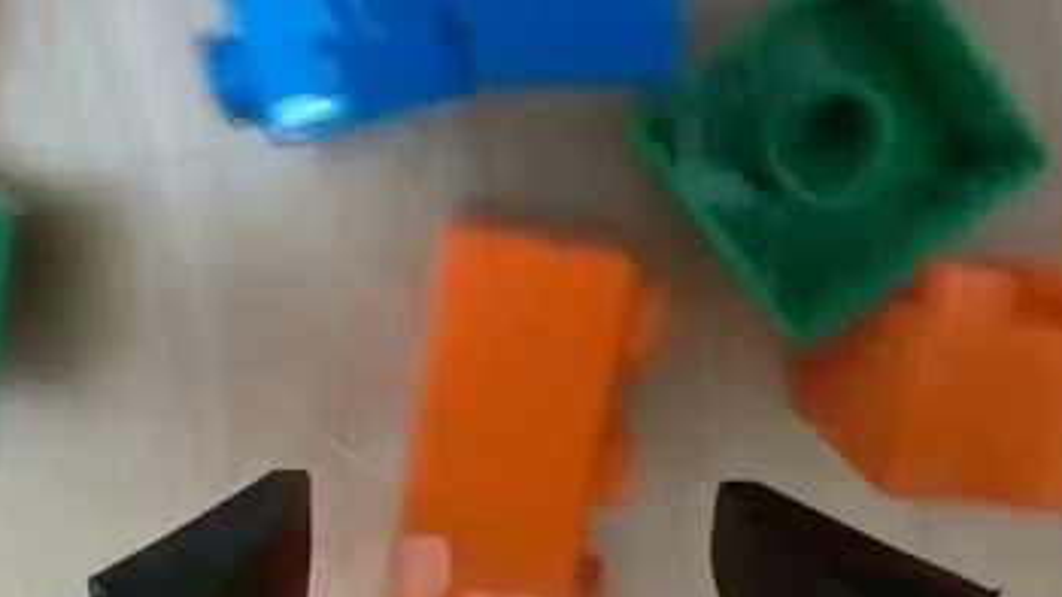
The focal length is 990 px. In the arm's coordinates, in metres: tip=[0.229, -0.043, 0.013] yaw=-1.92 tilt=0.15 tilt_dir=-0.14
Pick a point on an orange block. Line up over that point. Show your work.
Orange block: at (502, 546)
Going straight down, the gripper lands at: (526, 528)
Offset right in the picture ≈ -0.003 m
Offset up in the picture ≈ 0.001 m
Picture right, in the arm's axes = (cos(yaw), sin(yaw)) = (cos(-1.92), sin(-1.92)) = (-0.342, -0.940)
Picture up, in the arm's axes = (-sin(yaw), cos(yaw)) = (0.940, -0.342)
Move = offset right × picture right + offset up × picture up = -0.003 × (-0.342, -0.940) + 0.001 × (0.940, -0.342) = (0.002, 0.002) m
Goal = tip + move = (0.229, -0.043) + (0.002, 0.002) = (0.231, -0.041) m
Length of the move = √(0.002² + 0.002²) = 0.003 m
Lined up to begin with (within 0.02 m)? 0.003 < 0.02, so yes
